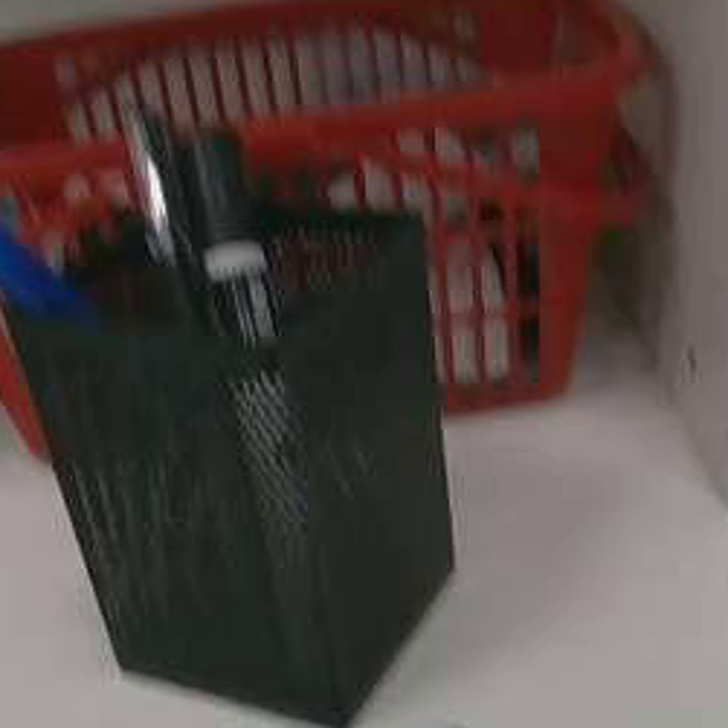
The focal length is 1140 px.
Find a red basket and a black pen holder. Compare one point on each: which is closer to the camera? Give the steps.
Red basket: at (453, 102), depth ≈ 31.7 cm
Black pen holder: at (256, 491), depth ≈ 24.8 cm
Depths: 24.8 < 31.7
Closer: black pen holder
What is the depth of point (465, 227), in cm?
34.9
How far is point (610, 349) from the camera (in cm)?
42.9
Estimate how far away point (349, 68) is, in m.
0.472
